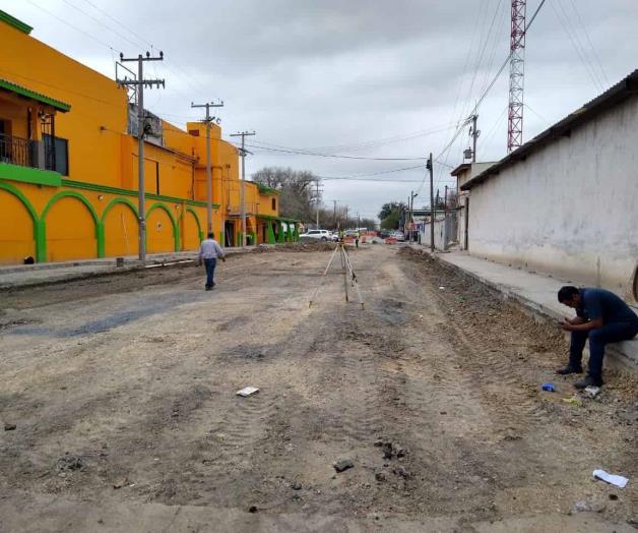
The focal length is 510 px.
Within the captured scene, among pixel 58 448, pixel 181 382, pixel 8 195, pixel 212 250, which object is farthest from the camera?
pixel 8 195

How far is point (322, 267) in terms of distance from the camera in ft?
73.8

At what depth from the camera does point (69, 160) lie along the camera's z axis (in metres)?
28.3

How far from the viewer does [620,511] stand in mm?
3096

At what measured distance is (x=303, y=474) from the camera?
3.51 meters

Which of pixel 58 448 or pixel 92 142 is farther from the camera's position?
pixel 92 142

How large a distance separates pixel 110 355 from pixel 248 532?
14.5 ft

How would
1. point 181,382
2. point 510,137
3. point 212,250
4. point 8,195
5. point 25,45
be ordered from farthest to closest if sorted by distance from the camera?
point 510,137 → point 25,45 → point 8,195 → point 212,250 → point 181,382

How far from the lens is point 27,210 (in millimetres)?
21484

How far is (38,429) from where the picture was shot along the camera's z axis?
13.9 feet

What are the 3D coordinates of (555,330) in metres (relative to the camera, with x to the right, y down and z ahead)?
(3.49, 0.94, 7.61)

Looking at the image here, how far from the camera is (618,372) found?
555 centimetres

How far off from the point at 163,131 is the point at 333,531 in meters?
44.1

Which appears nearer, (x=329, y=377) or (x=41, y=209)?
(x=329, y=377)

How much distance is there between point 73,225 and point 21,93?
6.35m

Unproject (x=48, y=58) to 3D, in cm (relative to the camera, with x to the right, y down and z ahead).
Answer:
(-1391, -1067, 2642)

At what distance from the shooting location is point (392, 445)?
3951mm

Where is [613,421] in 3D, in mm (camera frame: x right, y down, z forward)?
(2584, 1361, 4520)

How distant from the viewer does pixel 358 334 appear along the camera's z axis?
26.1 ft

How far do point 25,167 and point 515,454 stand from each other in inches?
877

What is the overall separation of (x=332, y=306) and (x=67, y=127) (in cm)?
2371

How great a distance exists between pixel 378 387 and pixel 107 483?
2.83 m

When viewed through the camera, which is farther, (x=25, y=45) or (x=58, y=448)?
(x=25, y=45)
